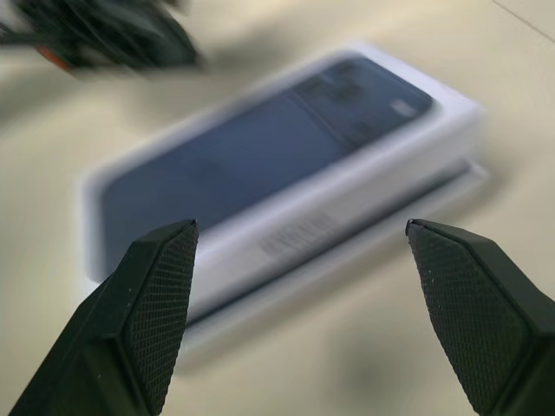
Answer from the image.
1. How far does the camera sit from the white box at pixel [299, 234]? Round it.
Close to 0.14 m.
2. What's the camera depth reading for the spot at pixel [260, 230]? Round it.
About 0.14 m.
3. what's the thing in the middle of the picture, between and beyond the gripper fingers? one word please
box
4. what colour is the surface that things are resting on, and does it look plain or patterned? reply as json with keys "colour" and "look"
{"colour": "cream", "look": "plain"}
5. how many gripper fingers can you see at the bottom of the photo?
two fingers
